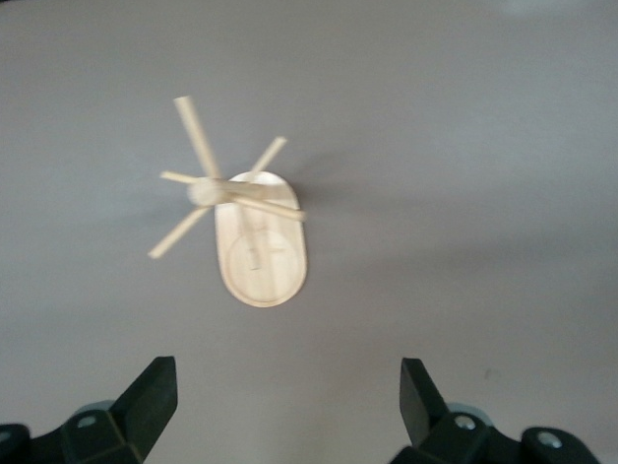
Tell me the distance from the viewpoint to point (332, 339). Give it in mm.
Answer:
About 638mm
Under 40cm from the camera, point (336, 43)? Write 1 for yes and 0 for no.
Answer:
0
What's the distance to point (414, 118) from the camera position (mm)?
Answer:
About 599mm
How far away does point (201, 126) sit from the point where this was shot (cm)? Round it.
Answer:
About 60cm
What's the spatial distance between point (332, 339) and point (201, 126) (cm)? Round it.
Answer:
About 41cm
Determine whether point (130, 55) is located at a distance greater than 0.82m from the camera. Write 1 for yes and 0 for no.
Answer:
0
